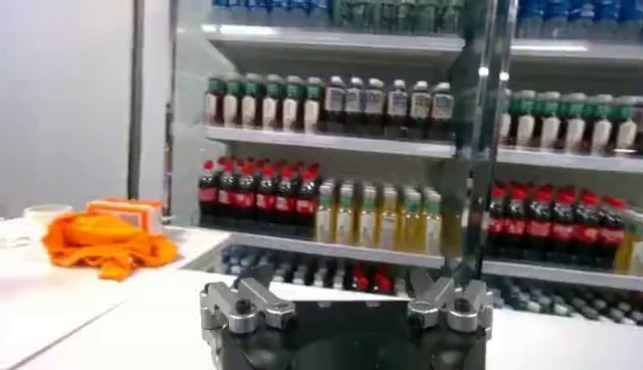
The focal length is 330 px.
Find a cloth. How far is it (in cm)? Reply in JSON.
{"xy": [90, 239], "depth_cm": 65.1}
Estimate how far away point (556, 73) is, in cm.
119.2
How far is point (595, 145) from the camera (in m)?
1.028
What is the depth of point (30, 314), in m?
0.442
